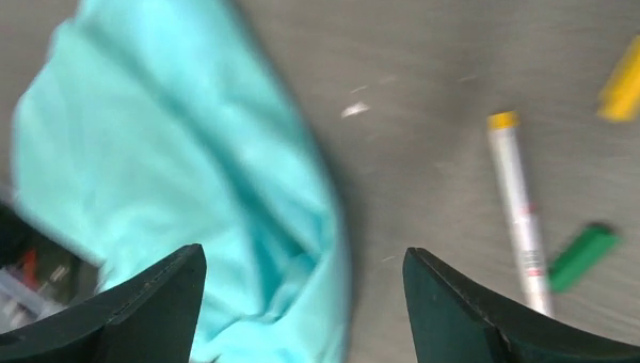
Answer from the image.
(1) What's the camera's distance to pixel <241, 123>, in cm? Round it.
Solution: 29 cm, roughly.
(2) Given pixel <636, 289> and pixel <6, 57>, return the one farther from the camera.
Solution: I'd go with pixel <6, 57>.
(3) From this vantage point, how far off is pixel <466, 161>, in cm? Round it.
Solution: Depth: 26 cm.
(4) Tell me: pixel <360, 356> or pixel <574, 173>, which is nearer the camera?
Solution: It looks like pixel <574, 173> is nearer.
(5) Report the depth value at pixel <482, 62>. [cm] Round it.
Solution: Approximately 25 cm.
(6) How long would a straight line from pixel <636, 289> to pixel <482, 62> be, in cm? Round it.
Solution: About 14 cm, straight-line.
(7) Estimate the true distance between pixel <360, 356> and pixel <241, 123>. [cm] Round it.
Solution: About 18 cm, straight-line.
